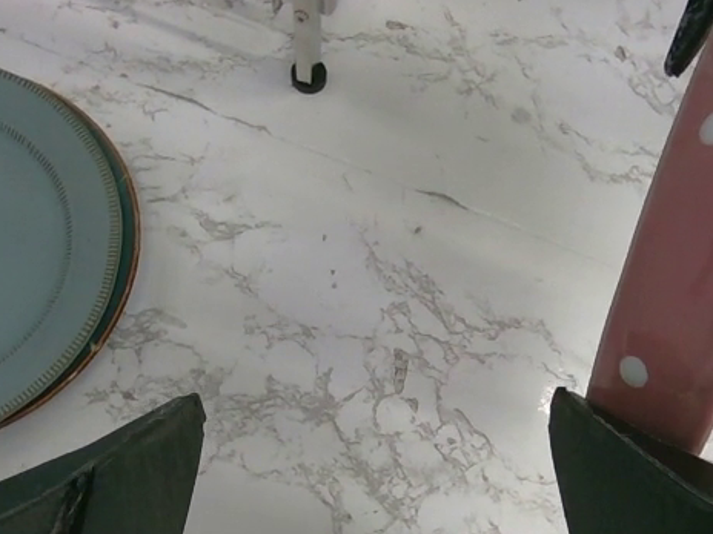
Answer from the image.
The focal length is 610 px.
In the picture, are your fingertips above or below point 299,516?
above
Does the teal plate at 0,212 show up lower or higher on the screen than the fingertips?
higher
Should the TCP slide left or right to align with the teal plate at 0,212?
left
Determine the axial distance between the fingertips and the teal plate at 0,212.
0.179 m
